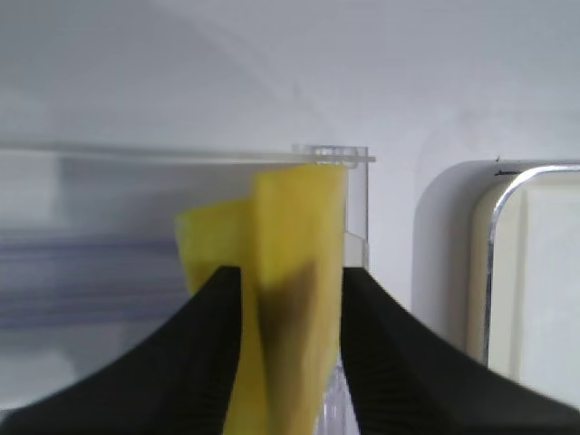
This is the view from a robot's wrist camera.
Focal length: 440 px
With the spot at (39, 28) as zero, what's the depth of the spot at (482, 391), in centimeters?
-11 centimetres
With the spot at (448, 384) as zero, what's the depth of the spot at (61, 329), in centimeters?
12 centimetres
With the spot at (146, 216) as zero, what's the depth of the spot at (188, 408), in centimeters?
-12 centimetres
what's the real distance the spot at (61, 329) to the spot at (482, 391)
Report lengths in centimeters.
18 centimetres
